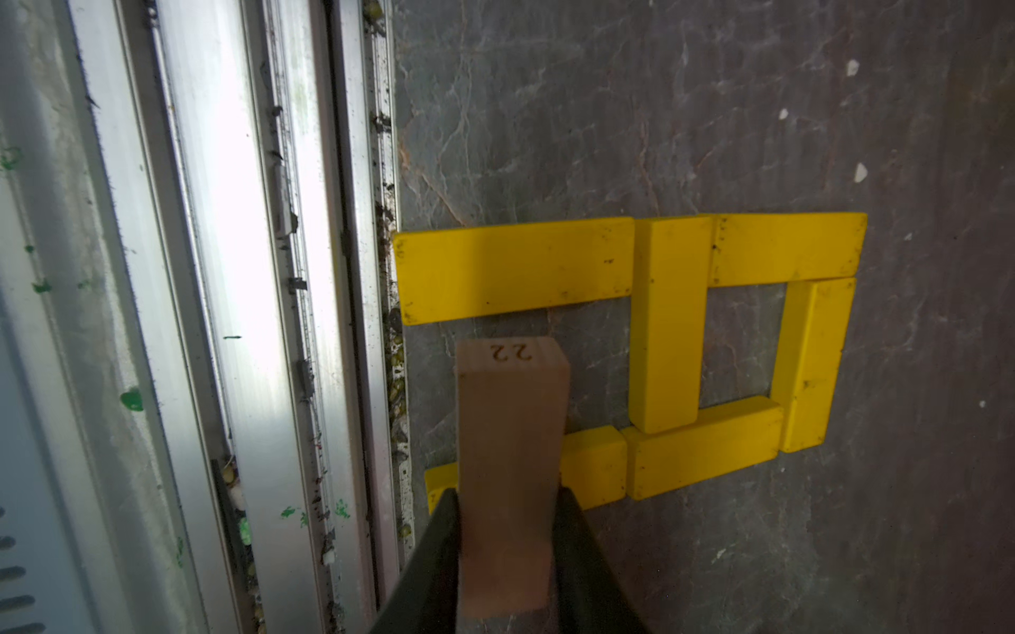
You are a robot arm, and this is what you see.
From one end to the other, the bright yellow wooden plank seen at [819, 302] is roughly 0.09m.
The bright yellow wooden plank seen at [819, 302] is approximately 0.03m in width.
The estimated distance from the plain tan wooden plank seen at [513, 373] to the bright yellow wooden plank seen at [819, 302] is 0.19m.
